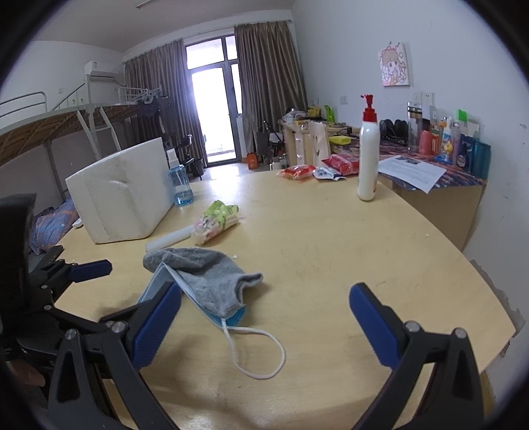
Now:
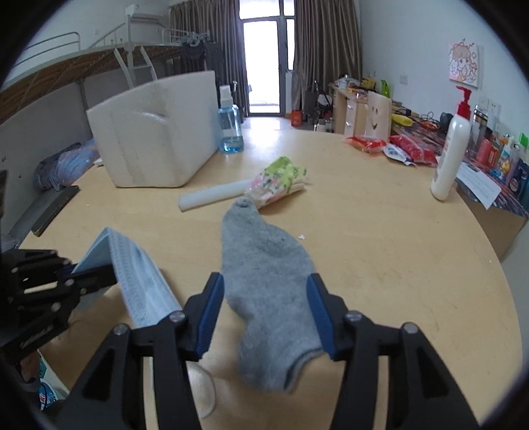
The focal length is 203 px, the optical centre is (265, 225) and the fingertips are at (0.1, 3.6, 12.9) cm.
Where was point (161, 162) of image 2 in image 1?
[129, 220]
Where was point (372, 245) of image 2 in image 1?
[295, 253]
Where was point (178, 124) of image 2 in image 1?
[138, 188]
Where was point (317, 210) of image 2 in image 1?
[249, 236]
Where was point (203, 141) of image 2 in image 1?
[160, 199]
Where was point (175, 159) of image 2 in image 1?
[139, 216]
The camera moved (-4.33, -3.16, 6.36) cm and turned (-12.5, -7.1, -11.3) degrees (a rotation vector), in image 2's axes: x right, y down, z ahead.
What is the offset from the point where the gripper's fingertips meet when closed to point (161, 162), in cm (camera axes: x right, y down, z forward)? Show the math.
Same point in image 1: (129, 220)
Lens distortion: too large to triangulate
Estimated depth ~ 24.6 cm
Right of the camera ~ -14.4 cm
Down from the camera ~ -8.7 cm
From the fingertips = (right, down, depth) - fingertips = (-14.4, -8.7, 24.6) - (0.1, 3.6, 12.9) = (-14.5, -12.3, 11.7) cm
Would closing now pinch that exact spot? no
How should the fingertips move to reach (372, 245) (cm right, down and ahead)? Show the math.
Same point in image 1: (295, 253)
Lens distortion: too large to triangulate
Estimated depth ~ 18.4 cm
Right of the camera ~ 10.9 cm
Down from the camera ~ 2.1 cm
From the fingertips = (right, down, depth) - fingertips = (10.9, 2.1, 18.4) - (0.1, 3.6, 12.9) = (10.8, -1.5, 5.5) cm
Would closing now pinch that exact spot? no
